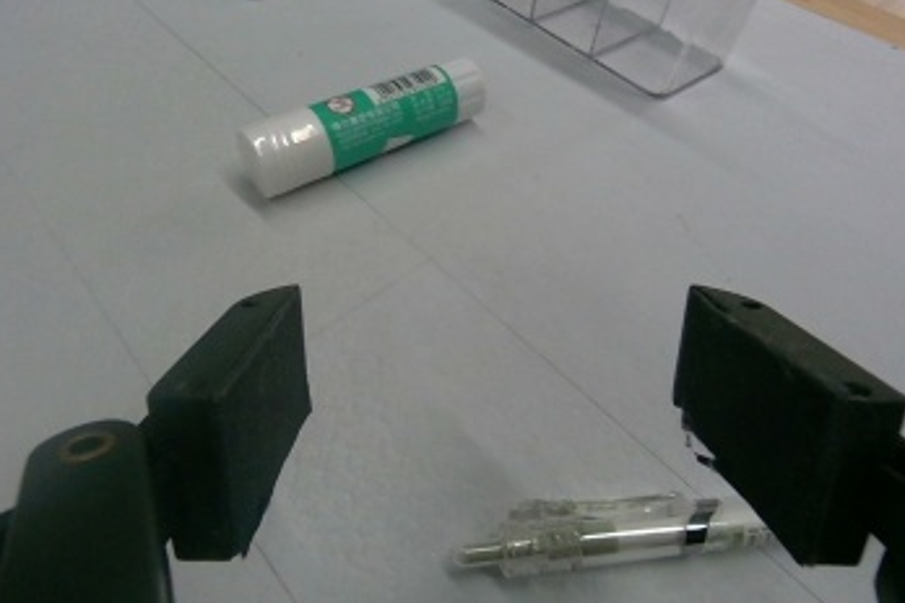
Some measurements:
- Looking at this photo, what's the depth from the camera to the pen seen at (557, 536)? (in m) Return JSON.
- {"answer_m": 0.132}
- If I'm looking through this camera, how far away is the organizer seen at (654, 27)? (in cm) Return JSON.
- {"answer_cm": 27.2}
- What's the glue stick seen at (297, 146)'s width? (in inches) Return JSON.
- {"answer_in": 0.9}
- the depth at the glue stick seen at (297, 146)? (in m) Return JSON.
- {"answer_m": 0.194}
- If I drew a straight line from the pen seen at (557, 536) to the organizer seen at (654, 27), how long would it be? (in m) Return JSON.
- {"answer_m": 0.245}
